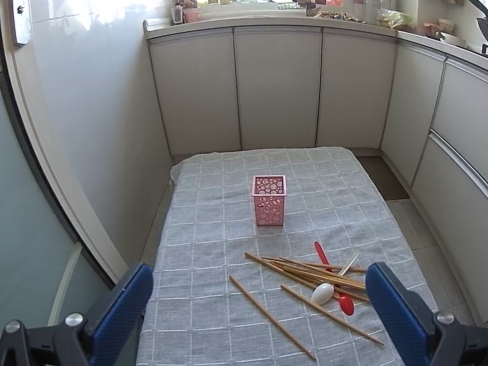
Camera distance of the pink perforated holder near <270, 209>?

roughly 57.1 cm

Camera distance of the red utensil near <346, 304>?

roughly 43.3 cm

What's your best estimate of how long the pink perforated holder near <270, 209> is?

roughly 11.7 cm

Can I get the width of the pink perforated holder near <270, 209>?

roughly 6.9 cm

